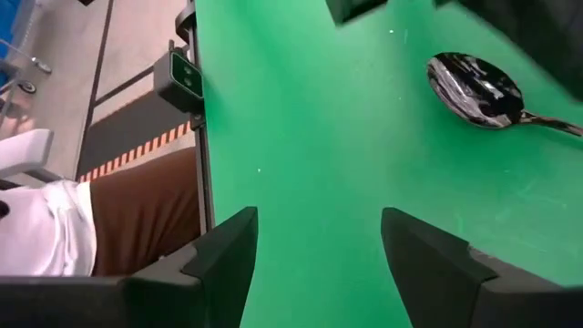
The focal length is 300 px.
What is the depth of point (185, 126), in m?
1.576
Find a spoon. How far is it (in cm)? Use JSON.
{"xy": [474, 91], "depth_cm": 18.0}
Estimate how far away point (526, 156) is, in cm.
17.5
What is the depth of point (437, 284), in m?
0.072
